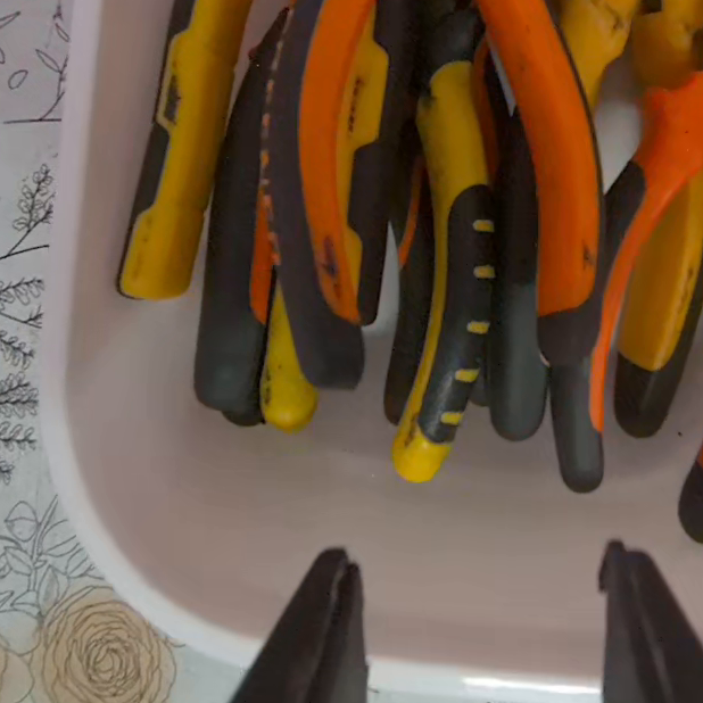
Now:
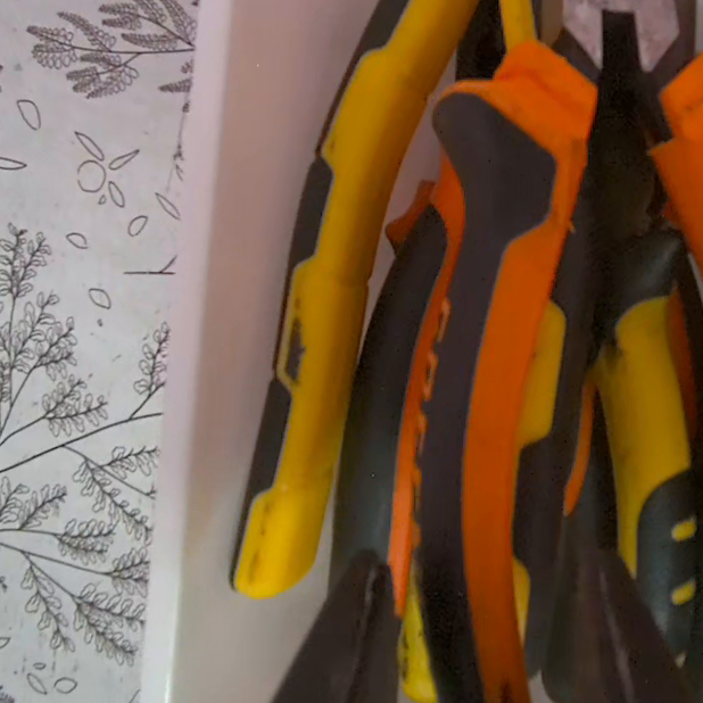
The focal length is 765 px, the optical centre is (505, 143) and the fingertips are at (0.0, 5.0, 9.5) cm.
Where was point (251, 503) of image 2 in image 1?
[135, 221]
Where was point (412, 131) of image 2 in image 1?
out of view
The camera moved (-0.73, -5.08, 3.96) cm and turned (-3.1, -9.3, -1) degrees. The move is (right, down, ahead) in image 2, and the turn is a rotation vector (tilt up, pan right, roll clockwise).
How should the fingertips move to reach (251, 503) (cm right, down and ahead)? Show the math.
Match in image 1: (135, 221)
Lens distortion: small
Corrected for the turn = (135, 221) rotated by (3.1, 9.3, 1) degrees = (278, 171)
Parallax in y = 171 − 503 = -332 px
Pixels from centre = 171 − 143 = 28 px
Depth = (focal length × move down − pixels from centre × move ahead) / parallax = (765 × (-5.08) − 28 × 3.96) / (-332) = (-3886.2 − 110.88) / (-332) = -3997.08 / (-332) = 12.0 cm
Right of the camera ≈ -4.0 cm
Down from the camera ≈ 5.3 cm
From the fingertips = (right, down, depth) − fingertips = (-4.0, 5.3, 12.0) − (0.0, 5.0, 9.5) = (-4.0, 0.3, 2.5) cm
If I closed now, would that point be between the fingertips? no
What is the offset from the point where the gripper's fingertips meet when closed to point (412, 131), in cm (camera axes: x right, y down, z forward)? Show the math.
Match in image 1: out of view, so can't triangulate
Depth by eye ≈ 13.9 cm
Right of the camera = (x − centre x) × depth / focal length = (412 − 505) × 13.9 / 765 = -1.7 cm
Down from the camera = (y − centre y) × depth / focal length = (131 − 143) × 13.9 / 765 = -0.2 cm
From the fingertips = (right, down, depth) − fingertips = (-1.7, -0.2, 13.9) − (0.0, 5.0, 9.5) = (-1.7, -5.2, 4.4) cm
If I closed now, would that point be between the fingertips? no
